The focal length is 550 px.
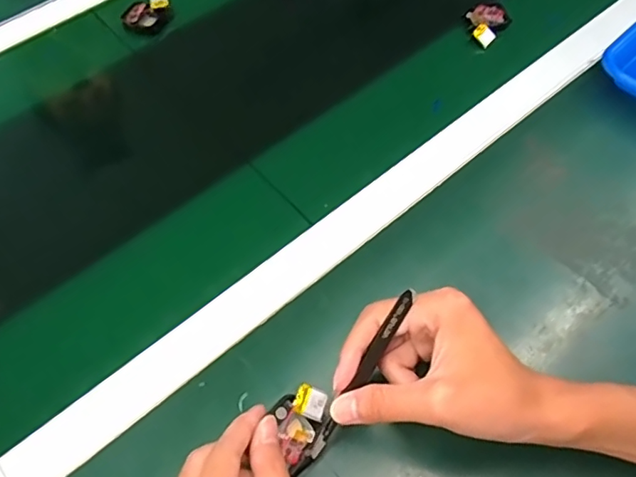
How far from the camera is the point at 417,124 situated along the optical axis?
603mm

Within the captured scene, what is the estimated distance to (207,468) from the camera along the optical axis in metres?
0.299

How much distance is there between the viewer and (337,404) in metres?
0.326

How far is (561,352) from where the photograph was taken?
1.285 ft

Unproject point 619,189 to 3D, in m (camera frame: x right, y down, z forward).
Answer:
(0.263, -0.043, 0.469)

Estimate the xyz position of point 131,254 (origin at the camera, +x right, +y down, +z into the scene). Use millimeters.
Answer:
(-166, 14, 495)

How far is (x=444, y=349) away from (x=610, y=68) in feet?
1.180

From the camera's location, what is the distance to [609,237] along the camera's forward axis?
0.444 metres

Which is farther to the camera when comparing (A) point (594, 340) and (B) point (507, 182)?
(B) point (507, 182)

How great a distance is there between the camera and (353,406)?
32.3cm

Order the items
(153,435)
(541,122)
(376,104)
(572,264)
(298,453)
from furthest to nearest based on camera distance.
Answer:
1. (376,104)
2. (541,122)
3. (572,264)
4. (153,435)
5. (298,453)

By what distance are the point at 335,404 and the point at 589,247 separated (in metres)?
0.255

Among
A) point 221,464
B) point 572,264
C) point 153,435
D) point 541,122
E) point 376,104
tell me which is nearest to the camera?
point 221,464

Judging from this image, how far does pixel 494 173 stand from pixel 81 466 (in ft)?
1.282

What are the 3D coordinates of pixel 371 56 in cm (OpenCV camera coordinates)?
(19.0, -64.8, 194.6)

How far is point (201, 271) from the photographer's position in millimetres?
507

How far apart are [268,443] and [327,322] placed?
11.2 cm

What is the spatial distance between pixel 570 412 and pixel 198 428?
242 millimetres

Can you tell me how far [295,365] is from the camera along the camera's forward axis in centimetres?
39.9

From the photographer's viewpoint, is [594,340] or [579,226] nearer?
[594,340]

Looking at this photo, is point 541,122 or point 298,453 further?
point 541,122

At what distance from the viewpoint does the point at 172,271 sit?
19.81 inches

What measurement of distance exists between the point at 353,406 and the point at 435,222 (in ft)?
0.629
